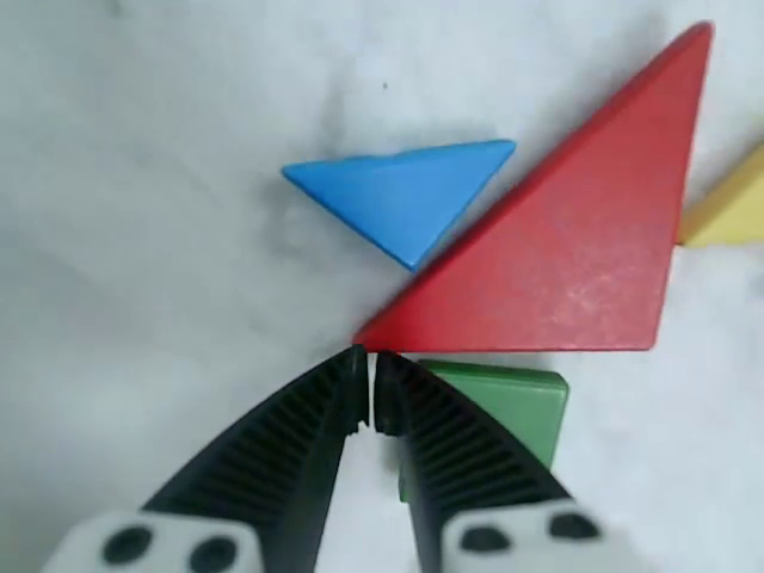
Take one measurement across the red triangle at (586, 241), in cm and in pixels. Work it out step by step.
Physical size ≈ 4.4 cm
Edges: (527, 176), (658, 319)
Size in pixels = √((658 − 527)² + (319 − 176)²) = 194 px
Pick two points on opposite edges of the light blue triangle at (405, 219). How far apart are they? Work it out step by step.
Physical size ≈ 2.4 cm
Edges: (398, 154), (411, 269)
Size in pixels = √((411 − 398)² + (269 − 154)²) = 116 px
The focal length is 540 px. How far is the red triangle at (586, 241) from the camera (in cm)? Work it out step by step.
Depth = focal length × physical size / size in pixels = 540 × 4.4 / 194 = 12.2 cm
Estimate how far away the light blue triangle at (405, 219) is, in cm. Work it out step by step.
Depth = focal length × physical size / size in pixels = 540 × 2.4 / 116 = 11.2 cm
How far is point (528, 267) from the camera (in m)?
0.118
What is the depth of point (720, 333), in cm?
13.5
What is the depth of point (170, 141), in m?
0.113
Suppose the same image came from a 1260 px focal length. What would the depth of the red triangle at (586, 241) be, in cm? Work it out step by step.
Depth = focal length × physical size / size in pixels = 1260 × 4.4 / 194 = 28.6 cm
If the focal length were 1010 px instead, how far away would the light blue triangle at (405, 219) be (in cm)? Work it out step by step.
Depth = focal length × physical size / size in pixels = 1010 × 2.4 / 116 = 20.9 cm
